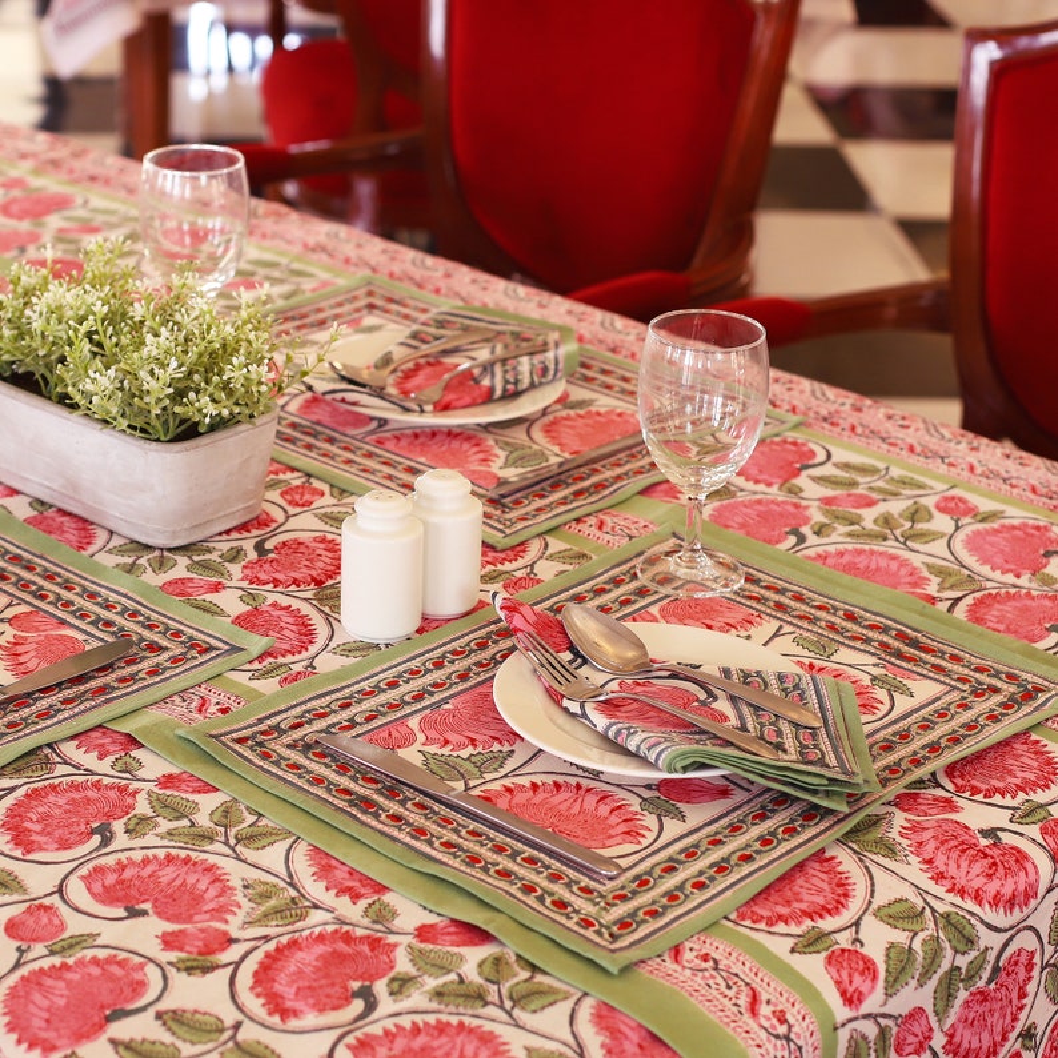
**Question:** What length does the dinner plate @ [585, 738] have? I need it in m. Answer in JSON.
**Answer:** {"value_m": 0.160}

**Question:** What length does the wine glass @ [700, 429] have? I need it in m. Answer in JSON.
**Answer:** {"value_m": 0.180}

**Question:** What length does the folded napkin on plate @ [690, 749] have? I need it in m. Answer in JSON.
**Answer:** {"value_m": 0.225}

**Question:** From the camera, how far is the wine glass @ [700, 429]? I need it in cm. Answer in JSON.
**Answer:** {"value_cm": 151.9}

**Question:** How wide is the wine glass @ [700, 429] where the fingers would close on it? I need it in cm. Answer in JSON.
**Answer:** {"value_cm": 7.4}

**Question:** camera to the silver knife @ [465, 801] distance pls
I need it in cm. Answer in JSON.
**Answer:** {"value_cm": 131.8}

